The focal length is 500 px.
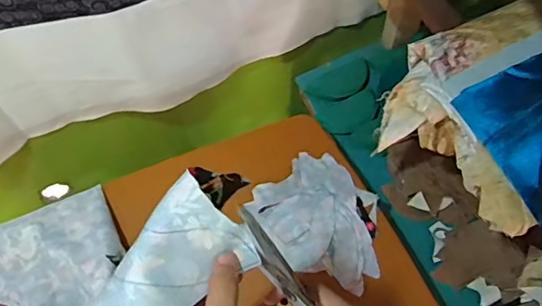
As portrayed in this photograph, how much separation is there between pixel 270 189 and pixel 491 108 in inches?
12.41

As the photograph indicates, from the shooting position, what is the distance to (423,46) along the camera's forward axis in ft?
1.927

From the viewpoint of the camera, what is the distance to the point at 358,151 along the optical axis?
33.60 inches

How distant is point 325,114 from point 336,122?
0.028 metres

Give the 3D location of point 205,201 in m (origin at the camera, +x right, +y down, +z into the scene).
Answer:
(-0.040, 0.031, 0.322)

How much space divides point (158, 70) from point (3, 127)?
252 millimetres

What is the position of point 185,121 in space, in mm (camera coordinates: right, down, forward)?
(-181, -66, 1098)

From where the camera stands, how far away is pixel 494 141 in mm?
520

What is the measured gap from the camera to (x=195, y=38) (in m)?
0.798

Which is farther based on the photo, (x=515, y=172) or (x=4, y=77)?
(x=4, y=77)

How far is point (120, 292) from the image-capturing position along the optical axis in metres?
0.303

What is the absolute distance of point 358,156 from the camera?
85.2cm

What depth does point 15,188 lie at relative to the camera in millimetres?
966

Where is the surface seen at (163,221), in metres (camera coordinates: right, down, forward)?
(-0.066, 0.043, 0.314)

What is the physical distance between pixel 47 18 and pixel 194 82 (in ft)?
0.886

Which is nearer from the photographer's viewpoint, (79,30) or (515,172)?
(515,172)

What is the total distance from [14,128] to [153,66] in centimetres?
23.9

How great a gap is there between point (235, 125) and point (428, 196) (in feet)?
1.638

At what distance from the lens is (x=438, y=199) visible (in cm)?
78.1

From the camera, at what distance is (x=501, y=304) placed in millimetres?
702
